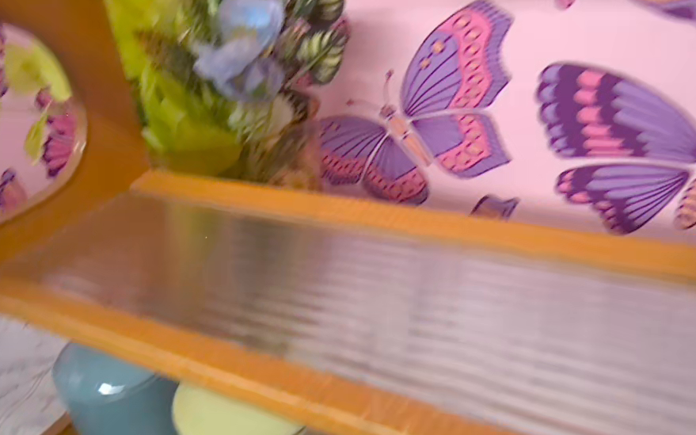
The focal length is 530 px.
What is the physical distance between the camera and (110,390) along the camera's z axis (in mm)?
301

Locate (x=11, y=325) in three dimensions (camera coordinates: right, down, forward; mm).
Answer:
(-340, 103, 528)

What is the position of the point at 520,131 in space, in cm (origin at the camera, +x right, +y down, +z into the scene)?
(18.8, -8.5, 59.6)

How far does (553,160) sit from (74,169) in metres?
0.468

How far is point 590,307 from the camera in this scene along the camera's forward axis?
22.1cm

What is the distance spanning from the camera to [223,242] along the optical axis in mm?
302

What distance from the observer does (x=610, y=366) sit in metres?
0.194

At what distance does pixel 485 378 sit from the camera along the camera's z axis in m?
0.197

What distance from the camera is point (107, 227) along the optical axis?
0.331 m

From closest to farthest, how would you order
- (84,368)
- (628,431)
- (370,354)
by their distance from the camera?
(628,431), (370,354), (84,368)

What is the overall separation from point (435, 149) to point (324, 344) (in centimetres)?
45.7

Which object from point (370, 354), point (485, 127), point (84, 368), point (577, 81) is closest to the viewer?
point (370, 354)

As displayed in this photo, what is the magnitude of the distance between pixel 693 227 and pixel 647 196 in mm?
52

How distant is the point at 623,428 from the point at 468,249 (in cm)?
11.1

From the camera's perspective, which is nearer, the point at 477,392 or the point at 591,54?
the point at 477,392

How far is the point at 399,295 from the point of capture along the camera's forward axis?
0.244 m

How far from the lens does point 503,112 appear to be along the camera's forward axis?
0.597 metres

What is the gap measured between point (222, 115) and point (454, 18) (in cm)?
29.9

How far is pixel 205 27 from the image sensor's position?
0.376m

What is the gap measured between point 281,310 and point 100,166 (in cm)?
18.3

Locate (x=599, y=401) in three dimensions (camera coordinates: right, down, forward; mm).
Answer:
(88, 61, 182)

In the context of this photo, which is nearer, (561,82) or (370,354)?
(370,354)
